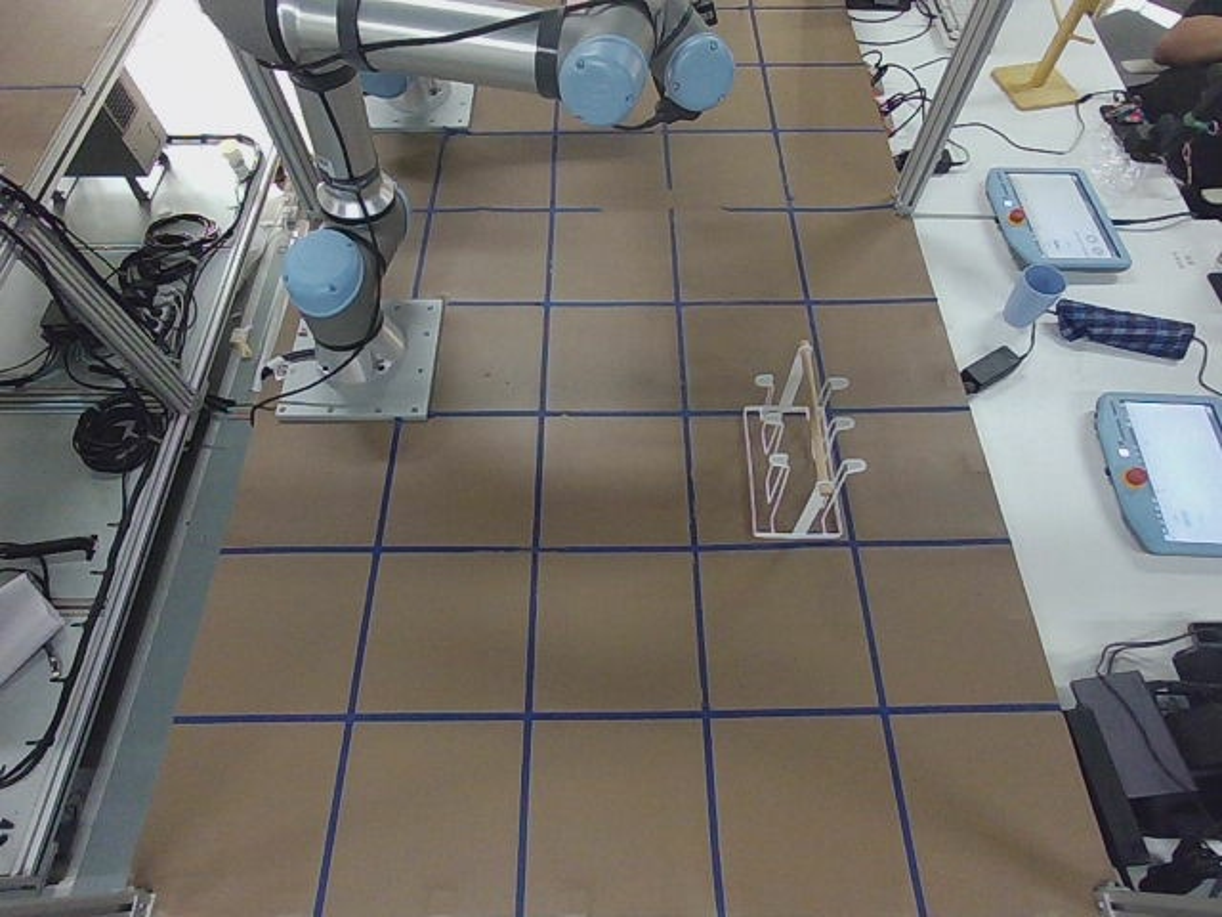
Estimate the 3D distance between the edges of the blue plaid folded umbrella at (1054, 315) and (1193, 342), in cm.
23.9
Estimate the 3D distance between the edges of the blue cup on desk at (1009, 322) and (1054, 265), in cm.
12.4
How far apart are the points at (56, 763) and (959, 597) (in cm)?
183.3
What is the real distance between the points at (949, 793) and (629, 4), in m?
0.979
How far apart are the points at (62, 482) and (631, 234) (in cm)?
163.9
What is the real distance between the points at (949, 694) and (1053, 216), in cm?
107.3
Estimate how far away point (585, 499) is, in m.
1.099
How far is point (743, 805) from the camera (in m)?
0.888
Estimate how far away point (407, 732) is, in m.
0.936
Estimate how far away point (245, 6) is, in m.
0.675
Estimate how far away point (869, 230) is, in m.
1.388
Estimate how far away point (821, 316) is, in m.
1.276
